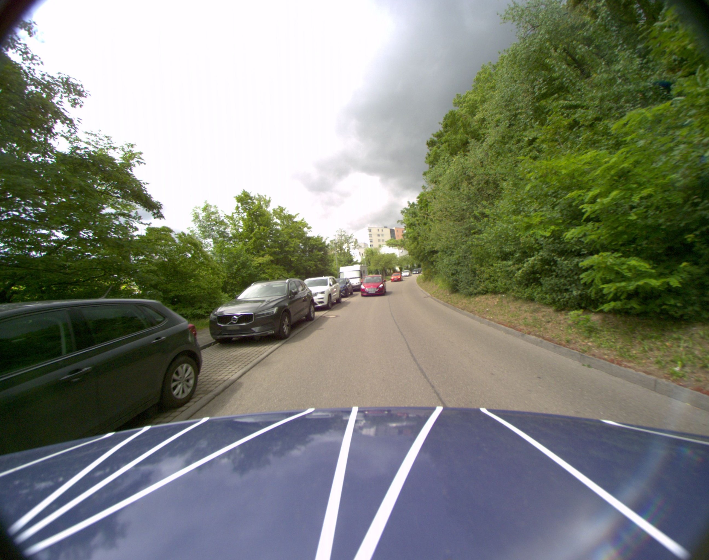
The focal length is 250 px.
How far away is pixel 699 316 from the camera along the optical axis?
11.1ft

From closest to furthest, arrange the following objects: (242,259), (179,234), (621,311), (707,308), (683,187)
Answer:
1. (683,187)
2. (707,308)
3. (621,311)
4. (179,234)
5. (242,259)

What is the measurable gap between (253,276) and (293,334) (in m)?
13.4

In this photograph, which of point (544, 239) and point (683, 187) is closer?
point (683, 187)

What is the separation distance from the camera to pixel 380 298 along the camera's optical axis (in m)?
18.2

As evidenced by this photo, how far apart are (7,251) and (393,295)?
767 inches

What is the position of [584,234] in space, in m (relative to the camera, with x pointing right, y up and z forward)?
(4.22, 0.89, 4.61)

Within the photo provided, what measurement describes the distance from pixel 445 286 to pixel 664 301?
11980mm

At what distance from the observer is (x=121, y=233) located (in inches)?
224

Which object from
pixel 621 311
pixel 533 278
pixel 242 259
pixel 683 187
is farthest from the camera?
pixel 242 259

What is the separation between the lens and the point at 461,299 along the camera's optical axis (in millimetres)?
11073

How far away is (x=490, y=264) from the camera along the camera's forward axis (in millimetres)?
8167

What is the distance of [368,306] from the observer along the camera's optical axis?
13876 mm

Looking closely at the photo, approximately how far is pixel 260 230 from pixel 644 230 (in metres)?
23.2

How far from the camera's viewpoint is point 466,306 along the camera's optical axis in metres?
9.64

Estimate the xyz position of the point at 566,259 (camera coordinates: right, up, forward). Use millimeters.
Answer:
(4410, 498, 5214)

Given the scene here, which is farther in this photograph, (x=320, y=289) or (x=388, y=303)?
(x=388, y=303)

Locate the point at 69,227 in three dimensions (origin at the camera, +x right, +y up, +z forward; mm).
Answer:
(-5998, 1151, 5214)

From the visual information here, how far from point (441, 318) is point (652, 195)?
257 inches

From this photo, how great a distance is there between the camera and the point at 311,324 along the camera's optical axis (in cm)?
927

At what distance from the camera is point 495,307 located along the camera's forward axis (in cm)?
815

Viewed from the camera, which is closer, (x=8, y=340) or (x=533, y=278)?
(x=8, y=340)

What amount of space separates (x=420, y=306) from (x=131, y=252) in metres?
11.2
